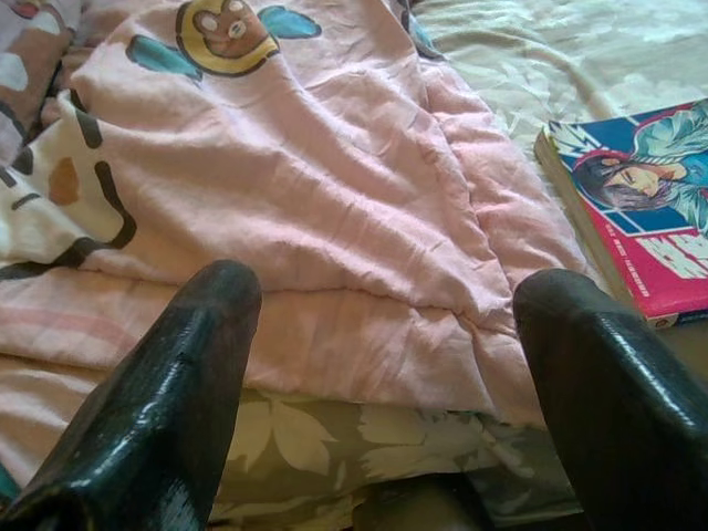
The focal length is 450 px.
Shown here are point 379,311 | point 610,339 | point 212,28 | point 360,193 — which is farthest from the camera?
point 212,28

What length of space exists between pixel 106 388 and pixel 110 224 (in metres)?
0.210

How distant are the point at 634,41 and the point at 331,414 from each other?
0.386 meters

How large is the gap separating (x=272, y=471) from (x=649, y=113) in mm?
329

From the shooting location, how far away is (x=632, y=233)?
24.7 cm

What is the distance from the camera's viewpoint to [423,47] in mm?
349

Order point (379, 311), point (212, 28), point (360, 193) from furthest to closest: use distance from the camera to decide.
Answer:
point (212, 28), point (360, 193), point (379, 311)

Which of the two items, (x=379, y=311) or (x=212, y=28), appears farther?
(x=212, y=28)

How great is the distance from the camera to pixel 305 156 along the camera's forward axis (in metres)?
0.269

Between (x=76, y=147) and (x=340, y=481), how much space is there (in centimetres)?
24.0

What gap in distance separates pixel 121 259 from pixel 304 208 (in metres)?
0.100

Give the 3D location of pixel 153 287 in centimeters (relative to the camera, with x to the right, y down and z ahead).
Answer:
(-10.5, 1.0, 23.5)

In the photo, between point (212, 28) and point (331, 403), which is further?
point (212, 28)

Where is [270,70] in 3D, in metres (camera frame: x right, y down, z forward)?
(-0.056, -0.129, 0.294)

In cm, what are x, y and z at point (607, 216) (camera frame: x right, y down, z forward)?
(14.4, -2.9, 25.4)

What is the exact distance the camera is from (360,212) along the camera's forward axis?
9.55 inches

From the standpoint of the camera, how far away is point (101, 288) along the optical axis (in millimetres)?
231

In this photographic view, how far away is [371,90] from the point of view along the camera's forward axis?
303mm

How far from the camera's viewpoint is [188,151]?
241 mm

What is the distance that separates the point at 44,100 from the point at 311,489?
1.188 feet

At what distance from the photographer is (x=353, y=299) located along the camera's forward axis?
0.741 feet

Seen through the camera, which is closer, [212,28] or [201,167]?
[201,167]

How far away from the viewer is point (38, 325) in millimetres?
217
